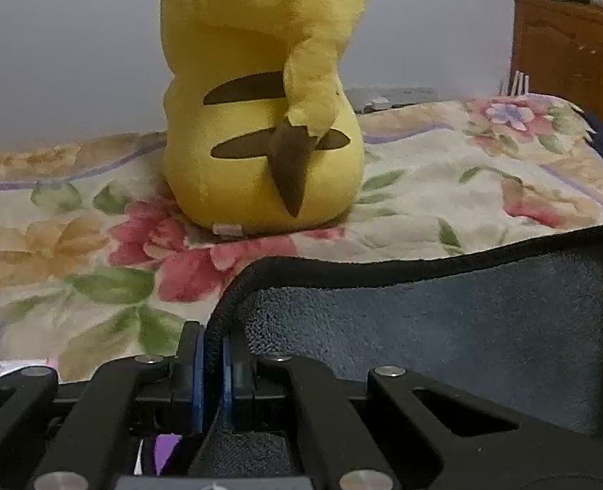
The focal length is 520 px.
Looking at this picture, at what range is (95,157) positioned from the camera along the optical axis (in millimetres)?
707

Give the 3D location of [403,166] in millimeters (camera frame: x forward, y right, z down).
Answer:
(736, 150, -112)

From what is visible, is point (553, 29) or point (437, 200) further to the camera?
point (553, 29)

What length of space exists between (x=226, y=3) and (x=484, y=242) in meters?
0.38

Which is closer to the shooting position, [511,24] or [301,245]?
[301,245]

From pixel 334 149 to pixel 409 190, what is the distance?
171 millimetres

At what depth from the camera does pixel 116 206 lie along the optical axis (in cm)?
60.6

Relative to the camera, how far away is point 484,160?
776 mm

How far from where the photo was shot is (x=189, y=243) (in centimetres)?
54.3

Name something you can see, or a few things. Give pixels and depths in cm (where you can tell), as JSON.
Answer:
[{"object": "yellow Pikachu plush", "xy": [261, 80], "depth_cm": 50.8}, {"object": "towel", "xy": [454, 330]}, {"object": "floral bedspread", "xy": [18, 232], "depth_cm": 54.2}]

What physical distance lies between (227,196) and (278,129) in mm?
88

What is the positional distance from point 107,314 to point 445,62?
1608 mm

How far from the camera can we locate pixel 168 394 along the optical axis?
95mm

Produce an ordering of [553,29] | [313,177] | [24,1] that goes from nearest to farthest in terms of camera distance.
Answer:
[313,177] → [24,1] → [553,29]

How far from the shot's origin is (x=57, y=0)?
3.913ft

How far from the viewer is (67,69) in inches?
51.18

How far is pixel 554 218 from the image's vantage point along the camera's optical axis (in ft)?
2.09

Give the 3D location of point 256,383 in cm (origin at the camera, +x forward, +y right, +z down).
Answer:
(10.4, -0.9, 2.9)
